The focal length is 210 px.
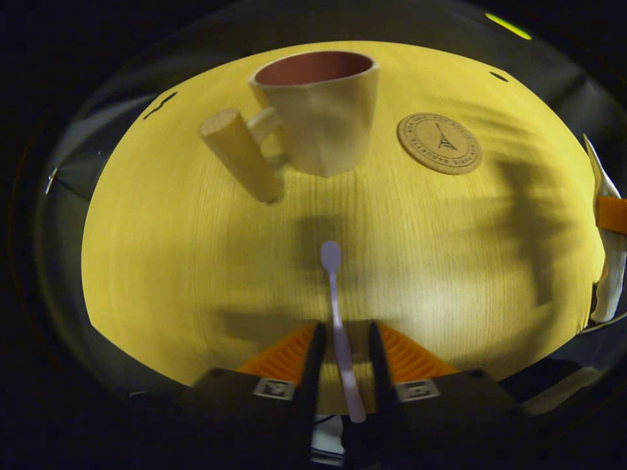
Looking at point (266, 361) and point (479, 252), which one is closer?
point (266, 361)

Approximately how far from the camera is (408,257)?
0.463 feet

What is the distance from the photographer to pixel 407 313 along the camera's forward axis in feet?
0.429

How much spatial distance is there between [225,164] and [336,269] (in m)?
0.109

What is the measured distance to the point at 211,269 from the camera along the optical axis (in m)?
0.167

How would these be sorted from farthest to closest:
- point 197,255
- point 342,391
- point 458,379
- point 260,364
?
point 197,255 > point 342,391 > point 260,364 > point 458,379

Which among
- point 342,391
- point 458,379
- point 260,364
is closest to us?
point 458,379

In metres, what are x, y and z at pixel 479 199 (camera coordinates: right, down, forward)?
(0.145, -0.038, 0.141)

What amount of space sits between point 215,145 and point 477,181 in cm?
20.8

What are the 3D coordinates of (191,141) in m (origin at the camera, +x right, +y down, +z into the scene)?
(-0.173, -0.141, 0.221)

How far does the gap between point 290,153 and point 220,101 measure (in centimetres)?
23.3

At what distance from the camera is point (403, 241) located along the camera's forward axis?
145 mm

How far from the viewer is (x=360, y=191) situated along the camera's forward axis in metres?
0.161

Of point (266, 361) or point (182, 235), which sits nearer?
point (266, 361)

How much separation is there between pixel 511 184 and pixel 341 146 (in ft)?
0.597

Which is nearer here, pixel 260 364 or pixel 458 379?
pixel 458 379

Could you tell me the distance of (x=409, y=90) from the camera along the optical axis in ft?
0.615

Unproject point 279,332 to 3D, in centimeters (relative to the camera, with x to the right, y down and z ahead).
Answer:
(-2.9, 8.4, 14.4)

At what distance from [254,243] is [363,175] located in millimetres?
109

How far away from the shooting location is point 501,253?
0.125 m

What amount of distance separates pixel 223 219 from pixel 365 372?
186 millimetres

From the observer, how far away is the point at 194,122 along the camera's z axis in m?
0.235

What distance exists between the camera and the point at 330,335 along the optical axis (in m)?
0.136
